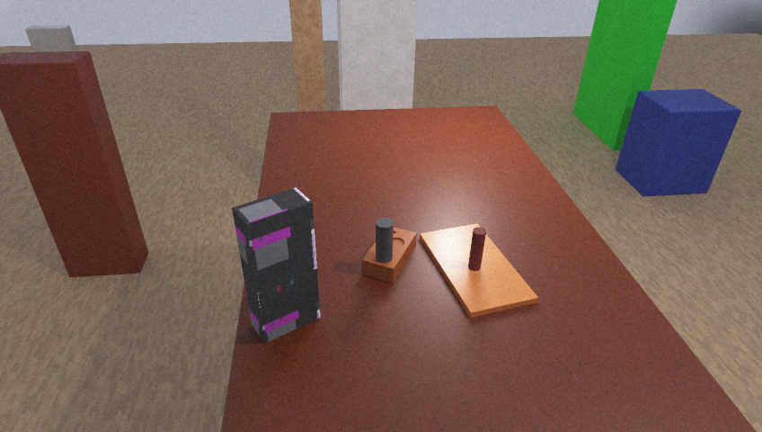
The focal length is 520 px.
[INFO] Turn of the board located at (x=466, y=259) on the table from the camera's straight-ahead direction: 18°
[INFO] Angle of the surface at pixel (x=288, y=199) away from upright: 90°
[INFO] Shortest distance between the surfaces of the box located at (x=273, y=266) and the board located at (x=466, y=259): 19.8 cm
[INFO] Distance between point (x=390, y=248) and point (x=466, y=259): 13.1 cm
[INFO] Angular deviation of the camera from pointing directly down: 57°
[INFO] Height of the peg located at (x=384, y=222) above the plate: 6.4 cm
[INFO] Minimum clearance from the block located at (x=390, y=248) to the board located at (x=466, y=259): 1.4 cm
